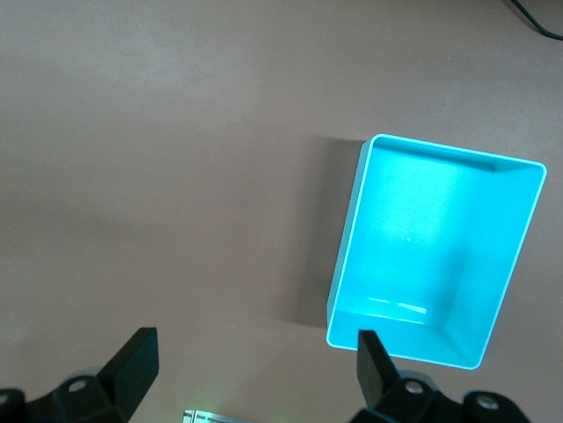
Q: What's the distance to the surface at x=15, y=173 from the camera position? Give it in inches.
A: 22.7
Q: For this image, determine the depth of the surface at x=362, y=94. Give it in inches.
A: 21.0
Q: Please compare the surface at x=143, y=101 and the surface at x=135, y=398 and say which is nearer to the camera.
A: surface at x=135, y=398
